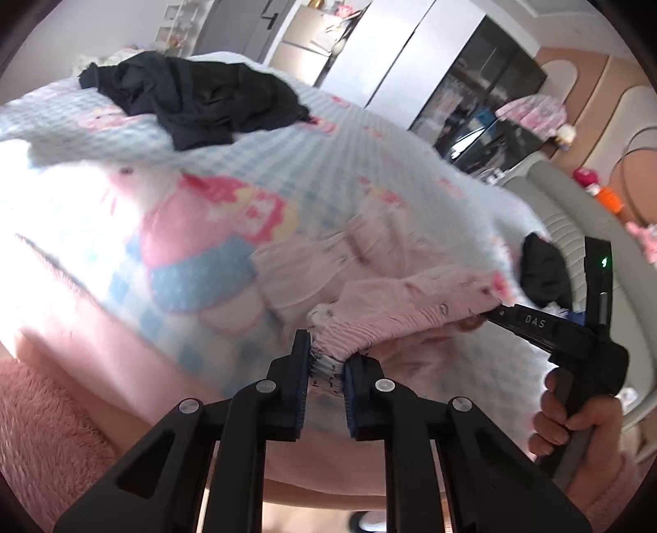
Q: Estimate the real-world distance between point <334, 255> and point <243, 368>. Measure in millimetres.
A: 136 mm
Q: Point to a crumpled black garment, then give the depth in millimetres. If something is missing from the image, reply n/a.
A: <197, 99>, 323 mm
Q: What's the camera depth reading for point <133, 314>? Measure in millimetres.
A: 101 mm
